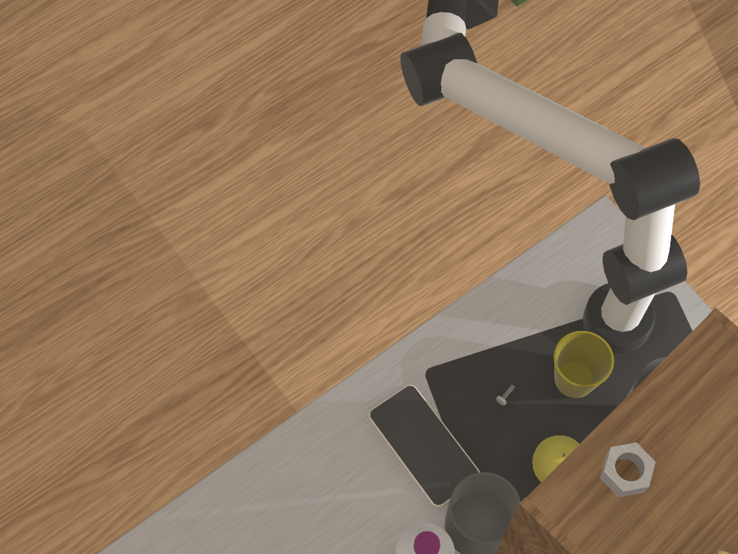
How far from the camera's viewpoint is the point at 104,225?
8.032ft

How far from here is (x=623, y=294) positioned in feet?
5.08

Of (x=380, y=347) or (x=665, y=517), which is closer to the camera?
(x=665, y=517)

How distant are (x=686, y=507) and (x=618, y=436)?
0.08 metres

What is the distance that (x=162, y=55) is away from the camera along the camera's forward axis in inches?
102.44

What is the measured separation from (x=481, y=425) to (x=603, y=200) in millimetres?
378

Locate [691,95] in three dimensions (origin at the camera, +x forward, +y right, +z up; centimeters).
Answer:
(257.2, 65.0, 36.6)

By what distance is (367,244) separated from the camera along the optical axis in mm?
2435

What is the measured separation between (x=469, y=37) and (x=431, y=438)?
47.50 inches

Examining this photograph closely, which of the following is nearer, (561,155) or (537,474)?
(561,155)

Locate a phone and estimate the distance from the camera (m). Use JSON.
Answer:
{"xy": [422, 444], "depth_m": 1.648}

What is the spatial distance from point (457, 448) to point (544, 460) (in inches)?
4.65

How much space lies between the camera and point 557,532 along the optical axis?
3.468 ft

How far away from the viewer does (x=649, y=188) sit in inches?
55.02

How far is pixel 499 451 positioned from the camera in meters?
1.65

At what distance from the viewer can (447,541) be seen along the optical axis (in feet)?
4.90

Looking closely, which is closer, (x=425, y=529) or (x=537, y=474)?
(x=425, y=529)

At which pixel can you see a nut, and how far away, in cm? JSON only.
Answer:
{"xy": [634, 456], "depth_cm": 107.0}

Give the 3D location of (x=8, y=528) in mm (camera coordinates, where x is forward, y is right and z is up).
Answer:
(2214, -624, -435)
